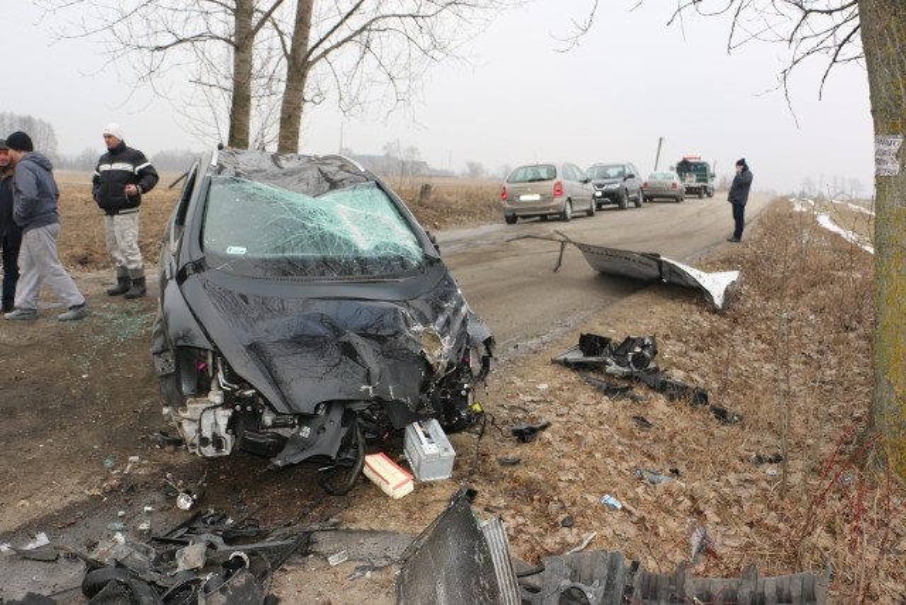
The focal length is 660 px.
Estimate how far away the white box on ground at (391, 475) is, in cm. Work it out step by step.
Edge pixels: (365, 456), (411, 492)
Real size ≈ 34.2 cm
Size in pixels = sqrt((411 - 365)^2 + (492 - 456)^2) = 58 px
Depth = focal length * real size / size in pixels = 660 * 34.2 / 58 = 389.2 cm
